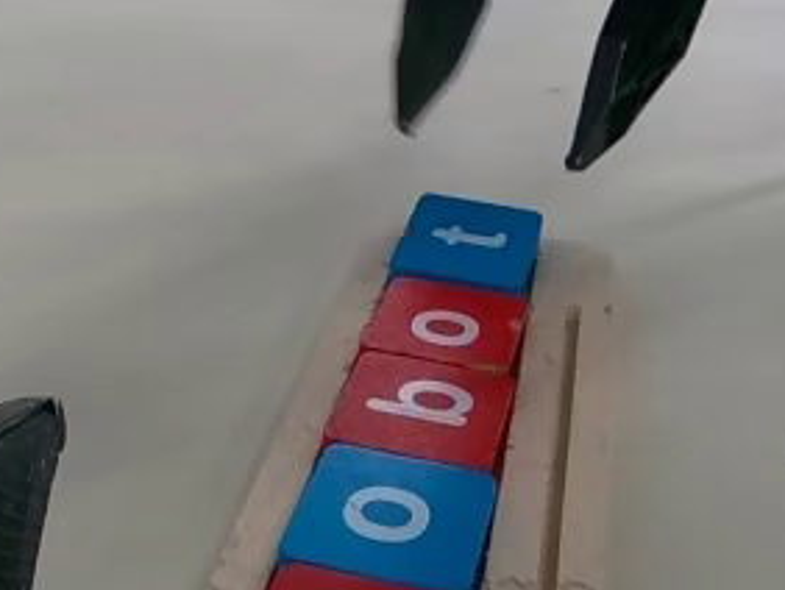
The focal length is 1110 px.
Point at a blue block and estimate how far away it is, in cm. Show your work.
Pixel: (379, 516)
Opposite edges: (301, 499), (486, 537)
Span in the image = sqrt((486 - 301)**2 + (537 - 499)**2) = 189 px
True span ~ 3.4 cm
Depth = focal length * true span / span in the image = 1110 * 3.4 / 189 = 20.0 cm
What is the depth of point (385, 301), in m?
0.263
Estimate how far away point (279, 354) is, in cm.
26.7
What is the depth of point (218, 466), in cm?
23.3
